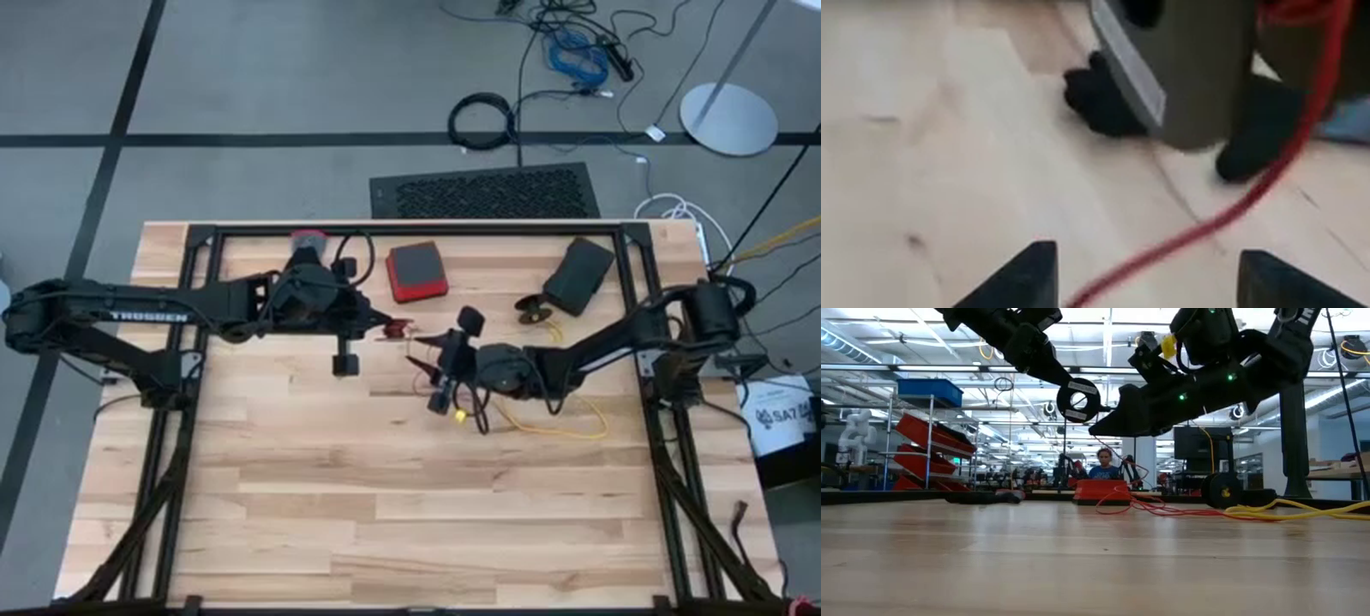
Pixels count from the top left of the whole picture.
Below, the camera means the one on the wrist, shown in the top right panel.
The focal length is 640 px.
How do the point at <924, 28> and the point at <833, 59> compare, which is closer to the camera?
(1) the point at <924, 28>
(2) the point at <833, 59>
=> 2
Please tell me the depth of the point at <855, 47> as seen from the camera.
(1) 392 mm
(2) 828 mm
=> 1
What's the distance to the point at <1102, 77> from the camera position?
(1) 389 mm
(2) 618 mm
(3) 982 mm
(4) 1559 mm
=> 1
At what distance from the camera does the point at <1338, 118> appear?
(1) 679 mm
(2) 422 mm
(3) 262 mm
=> 2
depth of the point at <1081, 165>
(1) 159 mm
(2) 341 mm
(3) 1565 mm
(4) 730 mm
=> 2
In this picture, how far from the camera is the point at <1194, 165>?
(1) 196 mm
(2) 364 mm
=> 2
